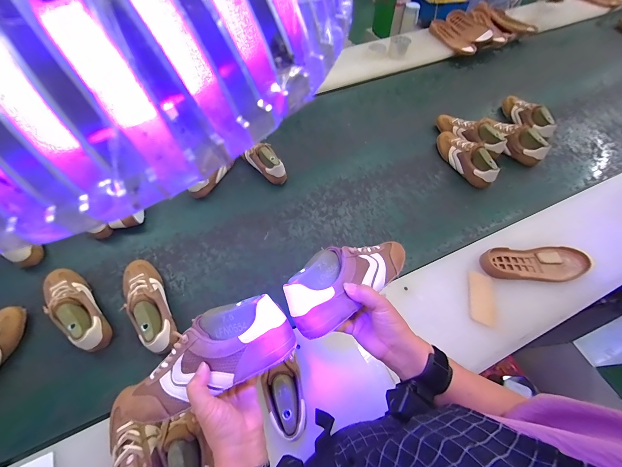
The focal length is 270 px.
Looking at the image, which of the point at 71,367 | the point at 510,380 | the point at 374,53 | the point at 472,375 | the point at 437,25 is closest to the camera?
the point at 472,375

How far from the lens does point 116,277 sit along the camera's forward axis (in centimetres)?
72.7

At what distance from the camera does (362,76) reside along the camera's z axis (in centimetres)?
131.3

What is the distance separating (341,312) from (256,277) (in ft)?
1.362

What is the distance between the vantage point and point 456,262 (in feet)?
2.349

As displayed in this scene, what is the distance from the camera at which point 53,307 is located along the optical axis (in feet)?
1.972

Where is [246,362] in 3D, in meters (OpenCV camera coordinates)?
(-0.078, 0.155, 0.323)

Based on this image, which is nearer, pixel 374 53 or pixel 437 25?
pixel 374 53

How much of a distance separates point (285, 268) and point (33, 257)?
68.1 centimetres

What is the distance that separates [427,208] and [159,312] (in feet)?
2.645

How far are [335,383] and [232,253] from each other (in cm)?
42.1

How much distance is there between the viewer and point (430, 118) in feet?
3.767

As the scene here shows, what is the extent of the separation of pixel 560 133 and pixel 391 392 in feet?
4.042

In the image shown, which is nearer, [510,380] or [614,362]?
[614,362]

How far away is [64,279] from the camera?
0.665m

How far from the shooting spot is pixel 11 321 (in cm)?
63.3

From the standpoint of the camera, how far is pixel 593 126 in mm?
1091

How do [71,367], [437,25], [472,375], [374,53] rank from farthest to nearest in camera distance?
[437,25]
[374,53]
[71,367]
[472,375]

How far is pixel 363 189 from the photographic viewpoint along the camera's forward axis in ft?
2.973

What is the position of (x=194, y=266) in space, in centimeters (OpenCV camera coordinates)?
(-32.3, 9.2, 74.2)

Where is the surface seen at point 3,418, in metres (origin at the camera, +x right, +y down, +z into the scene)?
(-0.685, 0.412, 0.596)

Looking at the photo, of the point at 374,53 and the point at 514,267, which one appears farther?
the point at 374,53

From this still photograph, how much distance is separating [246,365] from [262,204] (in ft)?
1.949
